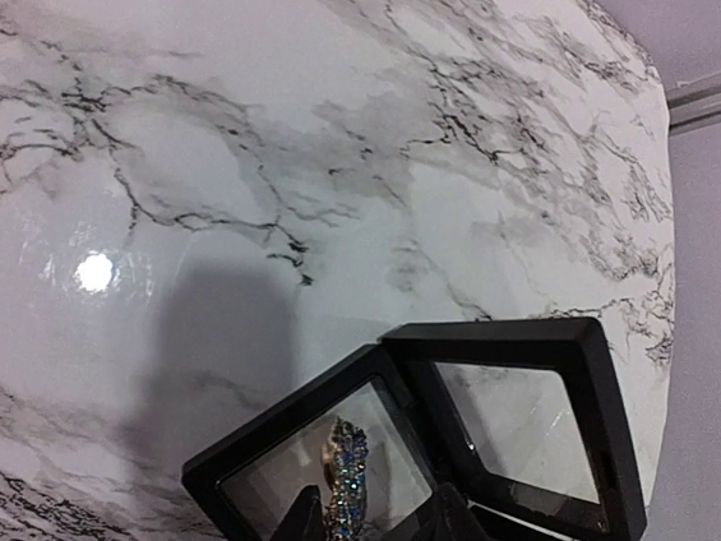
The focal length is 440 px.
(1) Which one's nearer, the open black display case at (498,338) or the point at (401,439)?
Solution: Closer: the open black display case at (498,338)
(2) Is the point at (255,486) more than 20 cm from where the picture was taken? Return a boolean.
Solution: false
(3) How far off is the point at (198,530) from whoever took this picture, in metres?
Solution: 0.104 m from the camera.
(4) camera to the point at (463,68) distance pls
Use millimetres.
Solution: It's 164 mm away.
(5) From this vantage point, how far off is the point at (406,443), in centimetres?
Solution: 13.3 cm, roughly.
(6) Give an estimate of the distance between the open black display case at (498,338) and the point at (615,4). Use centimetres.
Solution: Around 28.9 cm.
